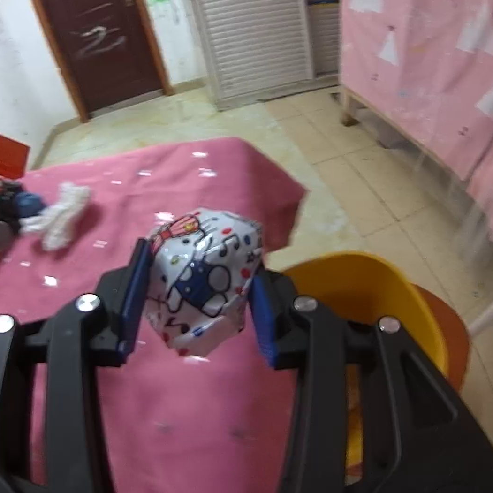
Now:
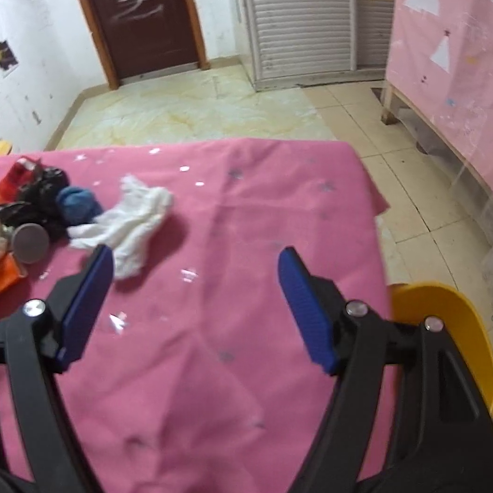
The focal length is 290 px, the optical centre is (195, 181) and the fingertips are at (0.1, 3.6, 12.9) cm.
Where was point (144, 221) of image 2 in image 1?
[71, 209]
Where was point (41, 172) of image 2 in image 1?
[5, 185]
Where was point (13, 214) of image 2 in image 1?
out of view
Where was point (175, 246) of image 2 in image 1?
[93, 225]
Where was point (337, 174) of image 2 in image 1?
[222, 162]
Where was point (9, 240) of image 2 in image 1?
out of view
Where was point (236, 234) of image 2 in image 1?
[137, 213]
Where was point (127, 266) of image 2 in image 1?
[61, 241]
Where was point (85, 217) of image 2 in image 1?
[34, 212]
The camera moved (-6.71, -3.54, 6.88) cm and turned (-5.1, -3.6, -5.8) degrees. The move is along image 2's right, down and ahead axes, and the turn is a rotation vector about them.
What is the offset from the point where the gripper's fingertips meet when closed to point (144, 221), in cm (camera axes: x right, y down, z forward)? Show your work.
In image 1: (71, 209)
Lens distortion: too large to triangulate
Estimated depth ~ 19.7 cm
Right of the camera = (x - centre x) * depth / focal length = (144 - 195) * 19.7 / 290 = -3.5 cm
Down from the camera = (y - centre y) * depth / focal length = (221 - 181) * 19.7 / 290 = 2.7 cm
From the fingertips = (right, down, depth) - fingertips = (-3.5, 2.7, 19.7) - (0.1, 3.6, 12.9) = (-3.6, -0.9, 6.8) cm
Between the fingers? no
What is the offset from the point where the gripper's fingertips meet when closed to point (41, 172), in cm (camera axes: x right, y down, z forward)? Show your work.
In image 1: (5, 185)
Lens distortion: too large to triangulate
Estimated depth ~ 22.7 cm
Right of the camera ~ -13.4 cm
Down from the camera ~ -0.8 cm
From the fingertips = (right, down, depth) - fingertips = (-13.4, -0.8, 22.7) - (0.1, 3.6, 12.9) = (-13.5, -4.4, 9.8) cm
Between the fingers? no
